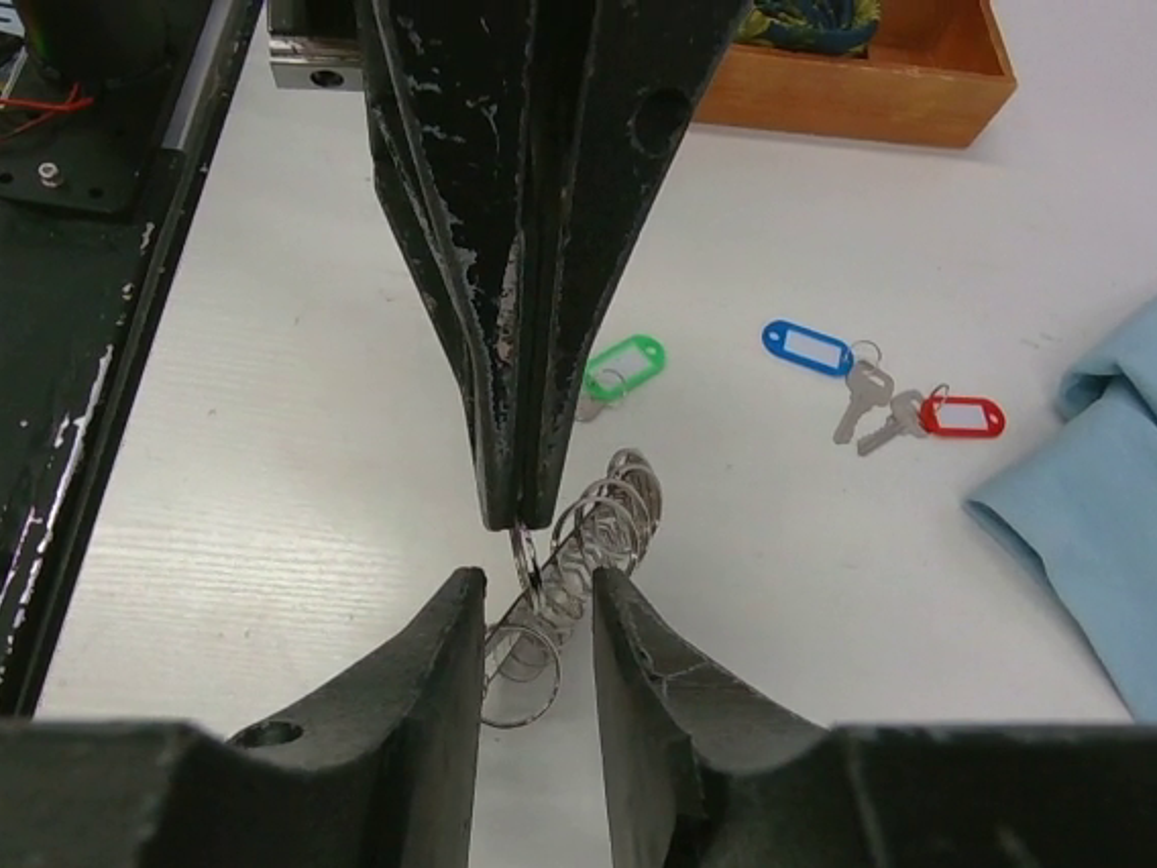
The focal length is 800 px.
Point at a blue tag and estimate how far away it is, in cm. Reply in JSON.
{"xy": [787, 341], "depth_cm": 40.5}
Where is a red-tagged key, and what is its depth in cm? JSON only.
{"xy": [950, 416], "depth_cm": 40.1}
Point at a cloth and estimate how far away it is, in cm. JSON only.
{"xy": [1100, 510], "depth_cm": 35.5}
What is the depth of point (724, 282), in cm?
41.4
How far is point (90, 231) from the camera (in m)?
0.366
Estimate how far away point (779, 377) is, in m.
0.396
